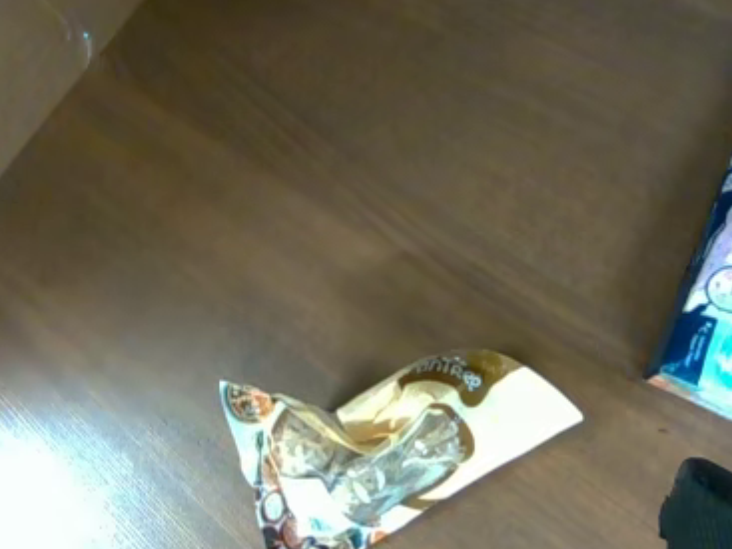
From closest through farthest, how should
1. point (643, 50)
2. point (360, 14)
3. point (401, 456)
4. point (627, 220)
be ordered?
point (401, 456) → point (627, 220) → point (643, 50) → point (360, 14)

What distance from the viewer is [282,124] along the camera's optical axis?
0.525 meters

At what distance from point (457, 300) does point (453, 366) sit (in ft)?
0.218

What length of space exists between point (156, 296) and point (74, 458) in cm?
13.5

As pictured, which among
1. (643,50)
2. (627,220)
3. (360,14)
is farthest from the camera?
(360,14)

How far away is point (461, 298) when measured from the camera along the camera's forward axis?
0.456 meters

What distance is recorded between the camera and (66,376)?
19.55 inches

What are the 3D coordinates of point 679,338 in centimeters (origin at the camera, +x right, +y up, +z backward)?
(17.7, -3.6, -37.3)

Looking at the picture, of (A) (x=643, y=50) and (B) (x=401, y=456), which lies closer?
(B) (x=401, y=456)

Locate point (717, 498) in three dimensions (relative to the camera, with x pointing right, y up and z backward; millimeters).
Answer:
(46, -29, -86)

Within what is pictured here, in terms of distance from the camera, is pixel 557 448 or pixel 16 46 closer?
pixel 557 448

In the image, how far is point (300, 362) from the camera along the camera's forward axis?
18.28 inches

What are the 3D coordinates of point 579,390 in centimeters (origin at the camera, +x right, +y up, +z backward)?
(13.8, -7.5, -42.5)

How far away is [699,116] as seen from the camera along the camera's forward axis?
46.3 cm

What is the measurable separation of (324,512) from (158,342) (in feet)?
0.609

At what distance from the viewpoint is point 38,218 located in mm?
543

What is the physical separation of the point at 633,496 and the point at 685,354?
9.8 cm

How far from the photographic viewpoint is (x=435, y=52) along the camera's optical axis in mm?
517

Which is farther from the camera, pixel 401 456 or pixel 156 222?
pixel 156 222

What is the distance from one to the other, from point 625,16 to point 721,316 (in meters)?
0.254

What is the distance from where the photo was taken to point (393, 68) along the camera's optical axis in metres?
0.520

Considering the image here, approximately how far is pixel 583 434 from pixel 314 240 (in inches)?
9.06

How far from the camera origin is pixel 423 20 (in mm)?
528
